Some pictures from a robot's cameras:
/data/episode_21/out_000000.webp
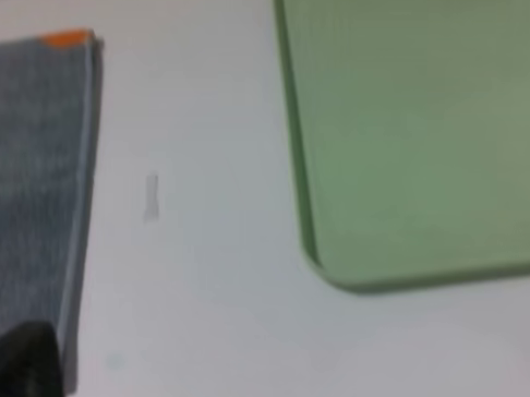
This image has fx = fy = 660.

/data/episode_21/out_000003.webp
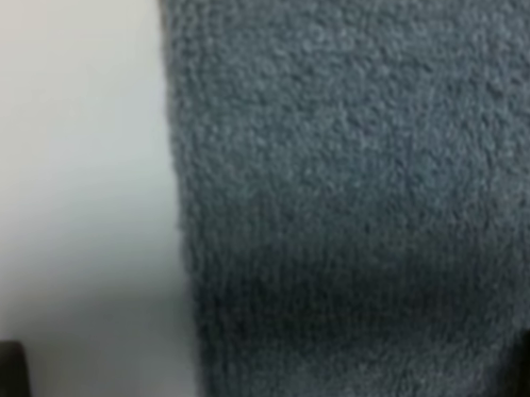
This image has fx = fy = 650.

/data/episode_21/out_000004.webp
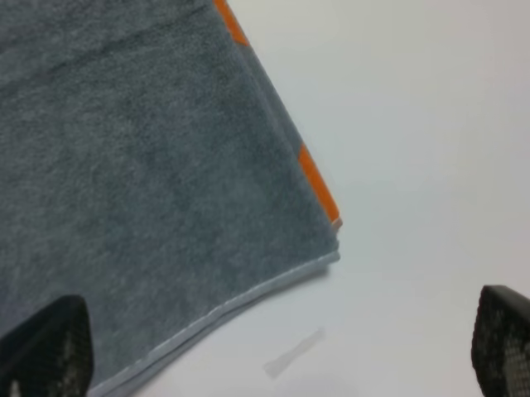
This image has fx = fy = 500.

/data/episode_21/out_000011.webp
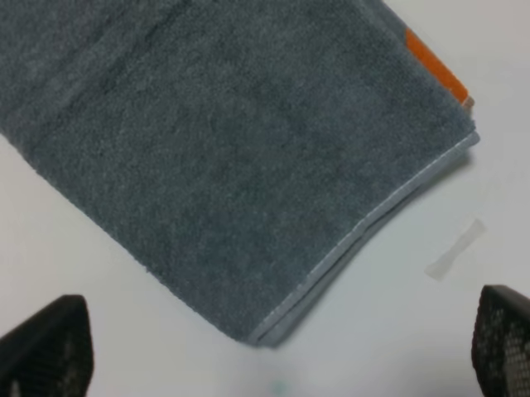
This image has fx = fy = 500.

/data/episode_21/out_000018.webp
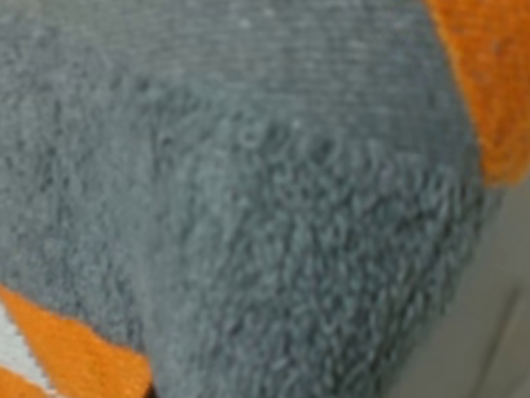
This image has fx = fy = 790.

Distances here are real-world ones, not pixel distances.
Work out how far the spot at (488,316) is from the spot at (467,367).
0.4 in.
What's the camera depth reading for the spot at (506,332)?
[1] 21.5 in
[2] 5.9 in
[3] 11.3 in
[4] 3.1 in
[2]
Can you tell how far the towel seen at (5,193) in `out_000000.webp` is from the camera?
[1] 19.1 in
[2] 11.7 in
[1]
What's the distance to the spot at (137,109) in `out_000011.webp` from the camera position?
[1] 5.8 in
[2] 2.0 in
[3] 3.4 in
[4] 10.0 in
[4]
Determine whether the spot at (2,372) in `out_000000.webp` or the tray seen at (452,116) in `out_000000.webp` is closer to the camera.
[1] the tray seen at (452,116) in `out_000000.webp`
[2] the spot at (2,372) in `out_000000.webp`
[2]
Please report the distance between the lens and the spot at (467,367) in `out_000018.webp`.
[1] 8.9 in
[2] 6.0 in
[2]
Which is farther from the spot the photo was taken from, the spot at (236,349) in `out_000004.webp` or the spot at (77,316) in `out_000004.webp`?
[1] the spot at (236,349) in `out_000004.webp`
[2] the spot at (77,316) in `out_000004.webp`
[1]
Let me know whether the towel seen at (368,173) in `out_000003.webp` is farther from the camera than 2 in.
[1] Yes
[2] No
[1]
